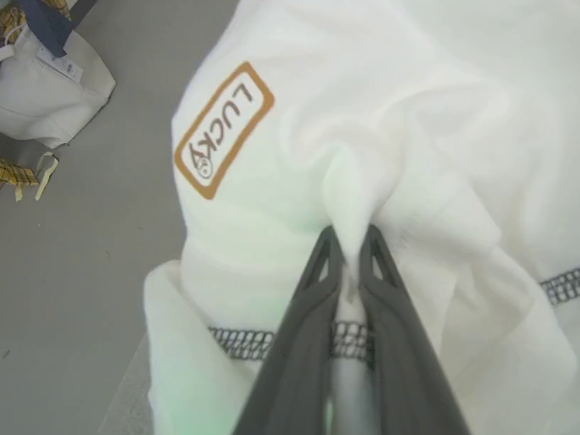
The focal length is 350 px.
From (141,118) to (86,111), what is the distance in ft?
0.55

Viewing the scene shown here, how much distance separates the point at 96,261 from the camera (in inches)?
33.09

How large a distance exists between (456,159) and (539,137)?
0.093ft

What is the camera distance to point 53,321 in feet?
2.75

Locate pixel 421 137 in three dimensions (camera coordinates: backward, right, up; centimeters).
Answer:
(-10.8, 4.3, 2.6)

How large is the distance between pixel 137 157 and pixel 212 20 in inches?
17.35

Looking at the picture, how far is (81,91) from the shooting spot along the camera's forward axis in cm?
96.7

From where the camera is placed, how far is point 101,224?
2.885 ft

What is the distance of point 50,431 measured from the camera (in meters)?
0.73

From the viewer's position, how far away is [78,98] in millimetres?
974

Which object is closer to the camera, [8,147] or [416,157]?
[416,157]

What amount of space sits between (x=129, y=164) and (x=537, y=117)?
94.8 centimetres

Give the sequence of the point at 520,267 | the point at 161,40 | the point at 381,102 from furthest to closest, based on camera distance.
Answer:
1. the point at 161,40
2. the point at 381,102
3. the point at 520,267

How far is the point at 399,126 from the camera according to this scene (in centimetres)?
11.3

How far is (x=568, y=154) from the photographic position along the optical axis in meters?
0.10

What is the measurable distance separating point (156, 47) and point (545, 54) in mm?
1164

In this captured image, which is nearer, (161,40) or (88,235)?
(88,235)

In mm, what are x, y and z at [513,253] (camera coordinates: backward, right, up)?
(-103, 72, -12)

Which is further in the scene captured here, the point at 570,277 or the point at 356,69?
the point at 356,69

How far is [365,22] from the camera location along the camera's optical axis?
0.13 metres

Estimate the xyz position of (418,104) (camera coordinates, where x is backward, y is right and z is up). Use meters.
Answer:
(-0.115, 0.045, 0.040)

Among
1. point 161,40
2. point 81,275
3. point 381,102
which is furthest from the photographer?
point 161,40

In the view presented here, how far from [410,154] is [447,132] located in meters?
0.02
